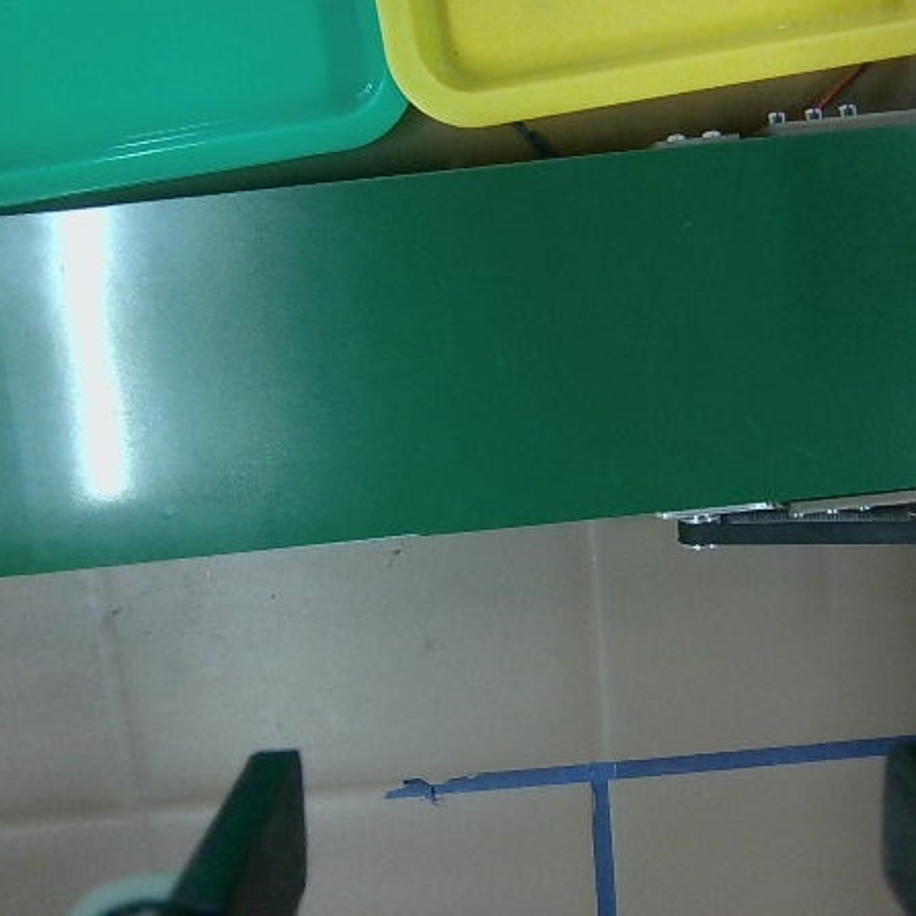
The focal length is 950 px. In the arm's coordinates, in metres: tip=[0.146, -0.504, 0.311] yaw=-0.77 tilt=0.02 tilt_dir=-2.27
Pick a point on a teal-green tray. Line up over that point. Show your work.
Teal-green tray: at (42, 64)
Spot straight below the gripper: (547, 496)
Offset right in the image ≈ -0.225 m
Offset up in the image ≈ 0.192 m
Image right, in the arm's axes = (cos(yaw), sin(yaw)) = (cos(-0.77), sin(-0.77)) = (0.718, -0.696)
Image up, in the arm's axes = (-sin(yaw), cos(yaw)) = (0.696, 0.718)
Move = offset right × image right + offset up × image up = -0.225 × (0.718, -0.696) + 0.192 × (0.696, 0.718) = (-0.028, 0.294) m
Goal = tip + move = (0.146, -0.504) + (-0.028, 0.294) = (0.118, -0.210) m
Distance to move = √((-0.028)² + 0.294²) = 0.295 m
Lined up before moving (within 0.02 m)? 0.295 ≥ 0.02, so no
